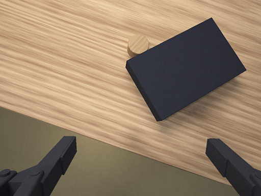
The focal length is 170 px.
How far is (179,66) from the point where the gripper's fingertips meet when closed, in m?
0.221

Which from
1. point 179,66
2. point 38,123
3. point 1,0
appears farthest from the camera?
point 38,123

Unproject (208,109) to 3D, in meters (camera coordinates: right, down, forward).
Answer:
(0.156, 0.023, 0.346)

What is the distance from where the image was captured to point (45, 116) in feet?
1.034

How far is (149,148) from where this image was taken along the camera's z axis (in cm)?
32.3

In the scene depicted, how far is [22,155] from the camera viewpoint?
1.076 meters

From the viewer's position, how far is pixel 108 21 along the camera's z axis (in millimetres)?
358

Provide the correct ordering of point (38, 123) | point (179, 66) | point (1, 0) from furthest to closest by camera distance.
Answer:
point (38, 123), point (1, 0), point (179, 66)

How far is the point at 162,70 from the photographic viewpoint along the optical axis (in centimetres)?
31.2

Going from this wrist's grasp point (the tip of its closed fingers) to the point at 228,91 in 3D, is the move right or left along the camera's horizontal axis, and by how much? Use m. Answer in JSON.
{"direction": "right", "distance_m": 0.193}

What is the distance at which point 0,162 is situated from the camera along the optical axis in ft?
3.472

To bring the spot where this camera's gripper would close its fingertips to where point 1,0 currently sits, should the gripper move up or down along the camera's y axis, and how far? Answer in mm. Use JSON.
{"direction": "up", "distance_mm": 229}

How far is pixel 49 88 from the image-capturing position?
1.064 ft

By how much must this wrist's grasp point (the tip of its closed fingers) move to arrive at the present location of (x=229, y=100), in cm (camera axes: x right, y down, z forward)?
(19.3, -3.1, 21.9)

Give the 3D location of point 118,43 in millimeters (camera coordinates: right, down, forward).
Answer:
(-25, -110, 352)

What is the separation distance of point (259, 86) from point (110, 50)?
1.053ft

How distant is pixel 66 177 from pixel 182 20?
109.0 cm

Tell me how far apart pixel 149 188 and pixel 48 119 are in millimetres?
1000

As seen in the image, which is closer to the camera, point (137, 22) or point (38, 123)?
point (137, 22)

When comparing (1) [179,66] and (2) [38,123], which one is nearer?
(1) [179,66]

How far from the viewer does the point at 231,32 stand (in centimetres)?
38.1

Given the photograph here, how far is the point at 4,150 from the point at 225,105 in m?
1.249

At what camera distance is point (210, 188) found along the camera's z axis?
114.8 cm

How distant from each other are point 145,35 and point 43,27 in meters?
0.205

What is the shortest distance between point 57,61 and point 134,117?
0.182 metres

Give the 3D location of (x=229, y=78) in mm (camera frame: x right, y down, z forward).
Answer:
(184, -36, 321)

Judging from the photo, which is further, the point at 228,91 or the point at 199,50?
the point at 228,91
